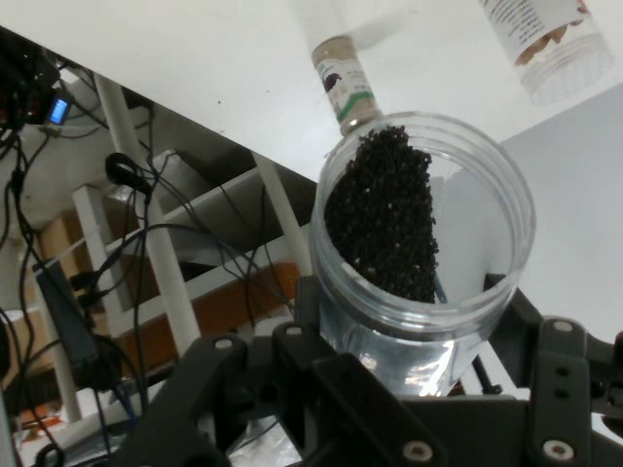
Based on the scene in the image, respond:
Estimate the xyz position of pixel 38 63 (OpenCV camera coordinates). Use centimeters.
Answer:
(-34.4, -21.3, 74.6)

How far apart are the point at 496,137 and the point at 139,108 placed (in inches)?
34.27

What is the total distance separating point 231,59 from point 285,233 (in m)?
0.913

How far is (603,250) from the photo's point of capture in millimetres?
1025

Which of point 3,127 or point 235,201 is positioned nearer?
point 3,127

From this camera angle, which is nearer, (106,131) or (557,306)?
(557,306)

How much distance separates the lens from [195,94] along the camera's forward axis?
1.620 ft

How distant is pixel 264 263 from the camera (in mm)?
1425

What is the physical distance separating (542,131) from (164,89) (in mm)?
790

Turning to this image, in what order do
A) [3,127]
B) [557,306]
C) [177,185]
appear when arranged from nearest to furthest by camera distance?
[3,127] → [557,306] → [177,185]

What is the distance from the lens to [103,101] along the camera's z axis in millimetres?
1035

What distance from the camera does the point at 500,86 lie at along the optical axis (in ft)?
2.317

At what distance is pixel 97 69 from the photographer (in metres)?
0.423

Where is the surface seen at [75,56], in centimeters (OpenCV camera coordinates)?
(-16.1, -12.0, 40.3)

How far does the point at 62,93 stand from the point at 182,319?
36.9cm

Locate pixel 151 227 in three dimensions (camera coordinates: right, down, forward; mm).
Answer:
(-218, -8, 800)

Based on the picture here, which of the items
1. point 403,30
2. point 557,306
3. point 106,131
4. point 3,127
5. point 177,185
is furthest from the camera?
point 177,185

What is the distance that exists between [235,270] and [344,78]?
1.021 metres

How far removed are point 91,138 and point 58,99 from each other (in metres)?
0.688

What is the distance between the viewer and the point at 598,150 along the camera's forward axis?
0.995m

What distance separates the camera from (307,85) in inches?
21.41

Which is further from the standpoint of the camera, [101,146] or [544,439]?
[101,146]

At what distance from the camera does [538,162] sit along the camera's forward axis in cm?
107.8
